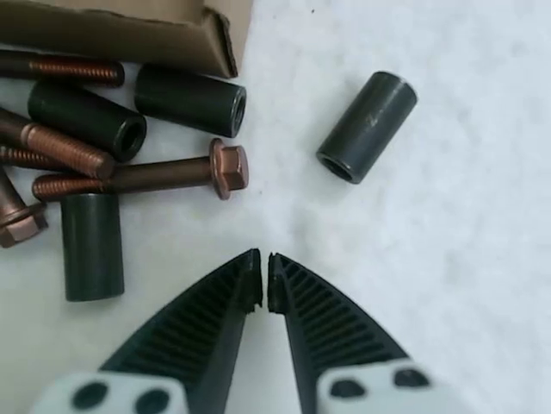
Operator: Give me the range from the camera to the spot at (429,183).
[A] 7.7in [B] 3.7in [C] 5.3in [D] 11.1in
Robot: C
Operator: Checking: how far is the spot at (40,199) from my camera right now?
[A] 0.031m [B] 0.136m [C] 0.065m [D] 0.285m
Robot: B
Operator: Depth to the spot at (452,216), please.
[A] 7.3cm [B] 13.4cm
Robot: B
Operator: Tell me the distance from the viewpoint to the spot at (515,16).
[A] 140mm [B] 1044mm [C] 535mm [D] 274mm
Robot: A
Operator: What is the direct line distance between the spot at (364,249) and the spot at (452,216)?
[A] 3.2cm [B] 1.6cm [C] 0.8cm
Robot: A
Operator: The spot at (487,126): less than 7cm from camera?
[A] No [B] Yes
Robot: A
